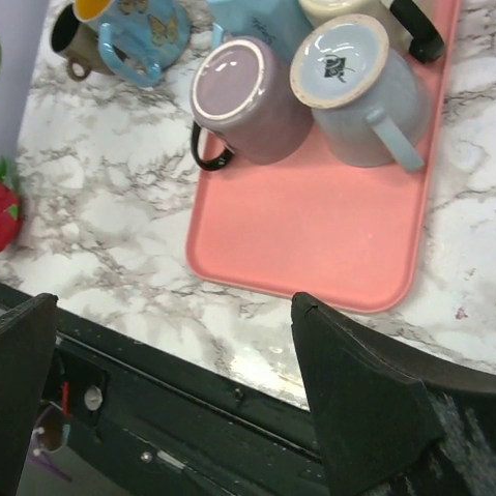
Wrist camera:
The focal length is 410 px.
Of the two sideways gaps around the blue mug at pixel x=150, y=30, is the gap to the left border the smaller one?
A) no
B) yes
Answer: B) yes
Which way do you tap the round purple mug at pixel x=242, y=97, right or left in this view, to close the gap between it and the blue mug at pixel x=150, y=30?
A) left
B) right
Answer: A) left
